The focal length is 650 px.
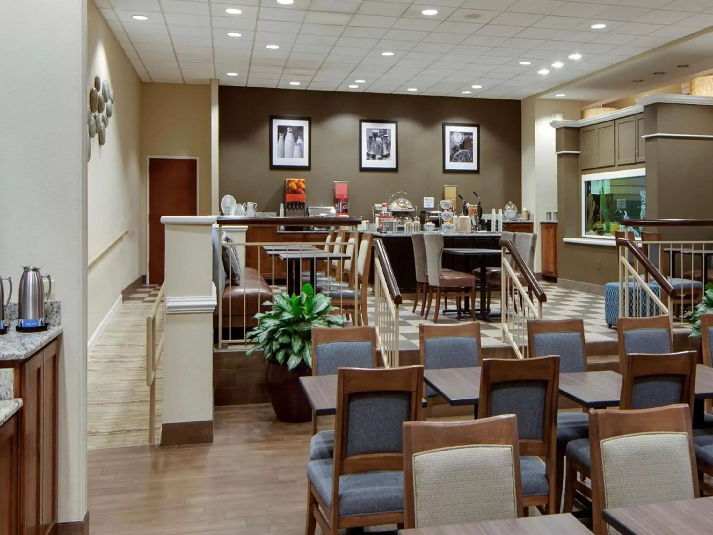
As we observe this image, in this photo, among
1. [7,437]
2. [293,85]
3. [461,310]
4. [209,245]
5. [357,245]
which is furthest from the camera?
[293,85]

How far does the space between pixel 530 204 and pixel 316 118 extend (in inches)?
163

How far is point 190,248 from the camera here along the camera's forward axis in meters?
4.29

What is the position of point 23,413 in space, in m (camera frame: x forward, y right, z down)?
(2.35, -1.20, 0.53)

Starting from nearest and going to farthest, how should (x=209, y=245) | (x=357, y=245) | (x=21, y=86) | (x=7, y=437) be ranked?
(x=7, y=437) < (x=21, y=86) < (x=209, y=245) < (x=357, y=245)

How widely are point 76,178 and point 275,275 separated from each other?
261 inches

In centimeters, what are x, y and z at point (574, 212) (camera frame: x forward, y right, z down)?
(1065, 355, -89)

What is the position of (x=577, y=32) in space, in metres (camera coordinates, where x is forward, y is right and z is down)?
(7.70, 2.60, -2.77)

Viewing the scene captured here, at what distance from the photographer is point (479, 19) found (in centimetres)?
724

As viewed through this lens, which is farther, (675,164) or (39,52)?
(675,164)

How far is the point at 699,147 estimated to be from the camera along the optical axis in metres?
8.63

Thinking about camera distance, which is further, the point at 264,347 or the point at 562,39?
the point at 562,39

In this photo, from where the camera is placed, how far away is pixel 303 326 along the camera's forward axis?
4724mm

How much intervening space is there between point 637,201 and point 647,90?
2.43 meters

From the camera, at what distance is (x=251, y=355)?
17.2 feet

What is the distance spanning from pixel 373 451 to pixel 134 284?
28.4ft

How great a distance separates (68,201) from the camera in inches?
110

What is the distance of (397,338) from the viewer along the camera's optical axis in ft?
15.7

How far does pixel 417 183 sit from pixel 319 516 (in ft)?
31.3

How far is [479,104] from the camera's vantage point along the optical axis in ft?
39.3

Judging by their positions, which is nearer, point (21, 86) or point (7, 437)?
point (7, 437)

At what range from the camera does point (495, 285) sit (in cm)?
737

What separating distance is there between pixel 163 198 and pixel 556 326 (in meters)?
8.74
